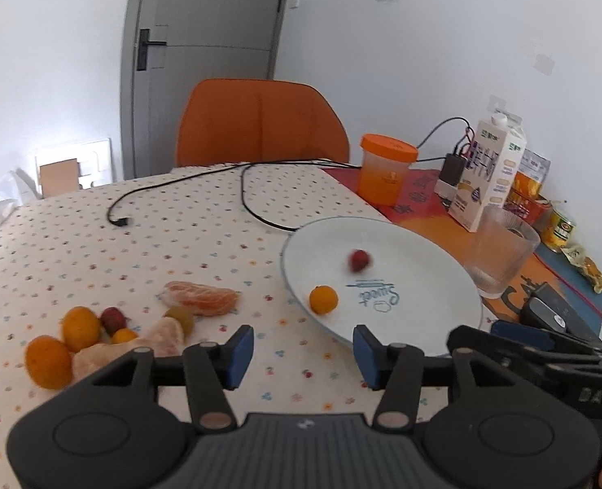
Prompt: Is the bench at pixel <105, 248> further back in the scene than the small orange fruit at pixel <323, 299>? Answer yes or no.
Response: yes

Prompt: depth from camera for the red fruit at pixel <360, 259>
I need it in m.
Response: 0.326m

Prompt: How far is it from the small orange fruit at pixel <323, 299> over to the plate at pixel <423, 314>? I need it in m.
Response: 0.118m

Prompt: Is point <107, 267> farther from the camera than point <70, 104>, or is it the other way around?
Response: point <70, 104>

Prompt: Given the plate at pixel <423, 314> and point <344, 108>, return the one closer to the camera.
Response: the plate at pixel <423, 314>

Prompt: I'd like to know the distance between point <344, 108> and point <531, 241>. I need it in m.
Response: 1.091m

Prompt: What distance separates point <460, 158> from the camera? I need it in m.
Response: 0.586m

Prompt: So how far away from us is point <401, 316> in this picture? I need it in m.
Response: 0.281m

